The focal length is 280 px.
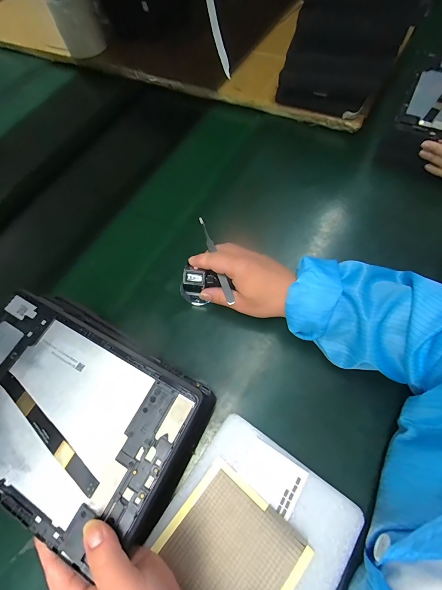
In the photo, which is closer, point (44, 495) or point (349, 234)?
point (44, 495)

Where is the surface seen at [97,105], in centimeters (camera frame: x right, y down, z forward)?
(-34.0, -52.4, 77.0)

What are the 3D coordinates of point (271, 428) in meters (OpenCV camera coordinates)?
(0.059, 0.154, 0.323)

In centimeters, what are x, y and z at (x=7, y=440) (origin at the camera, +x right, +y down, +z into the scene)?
(-19.4, 13.2, 25.3)

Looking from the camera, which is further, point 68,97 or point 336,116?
point 68,97

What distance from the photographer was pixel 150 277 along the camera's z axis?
0.422 metres

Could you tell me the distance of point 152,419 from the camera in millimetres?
248

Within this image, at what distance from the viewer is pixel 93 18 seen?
2.090ft

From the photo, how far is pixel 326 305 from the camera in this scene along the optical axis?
1.001ft

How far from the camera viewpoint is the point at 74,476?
23.8 cm

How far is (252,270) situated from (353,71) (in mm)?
379

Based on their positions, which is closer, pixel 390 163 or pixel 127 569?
pixel 127 569

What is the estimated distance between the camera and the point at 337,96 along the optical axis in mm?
470

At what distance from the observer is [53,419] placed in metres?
0.257

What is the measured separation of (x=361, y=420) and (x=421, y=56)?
61.0cm

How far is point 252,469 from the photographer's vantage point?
0.992 ft

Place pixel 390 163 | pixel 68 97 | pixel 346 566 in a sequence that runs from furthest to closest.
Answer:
pixel 68 97 > pixel 390 163 > pixel 346 566

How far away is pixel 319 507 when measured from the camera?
0.930ft

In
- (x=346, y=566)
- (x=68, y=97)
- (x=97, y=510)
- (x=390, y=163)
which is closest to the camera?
(x=97, y=510)

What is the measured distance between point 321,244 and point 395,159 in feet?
0.667

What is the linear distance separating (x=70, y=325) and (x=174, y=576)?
10.20 inches

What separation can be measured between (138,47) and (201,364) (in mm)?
774

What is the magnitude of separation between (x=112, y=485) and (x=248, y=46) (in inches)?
55.50
